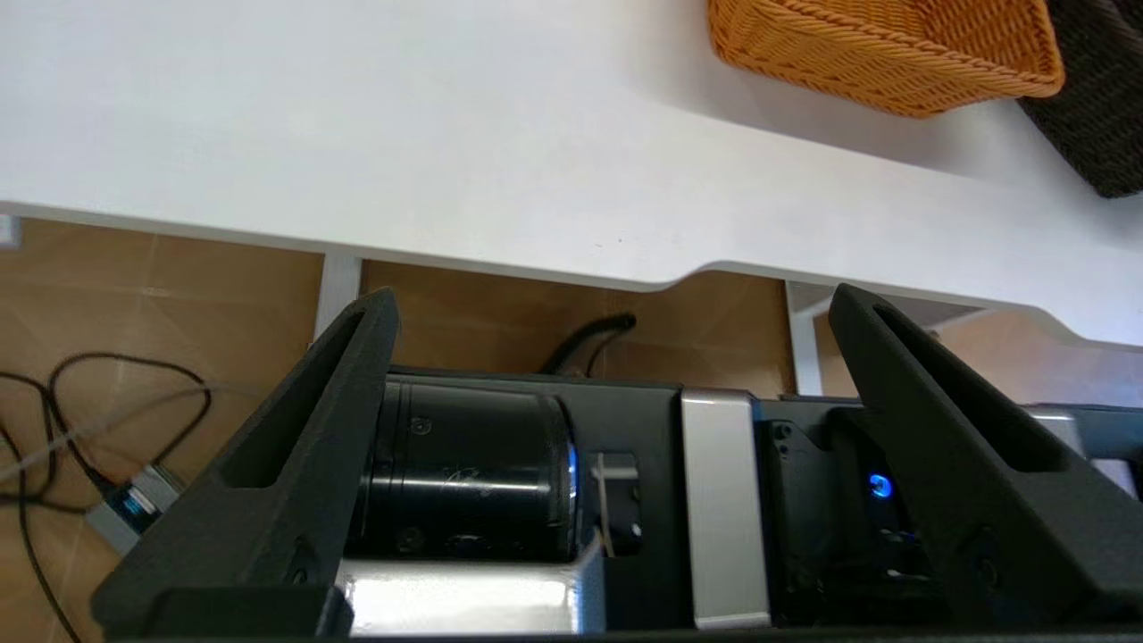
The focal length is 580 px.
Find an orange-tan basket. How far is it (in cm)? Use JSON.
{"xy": [914, 56], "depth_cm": 40.3}
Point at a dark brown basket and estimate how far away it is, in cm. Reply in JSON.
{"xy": [1089, 119], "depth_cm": 53.0}
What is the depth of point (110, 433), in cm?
82.2
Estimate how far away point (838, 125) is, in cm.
47.8
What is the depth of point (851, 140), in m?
0.48
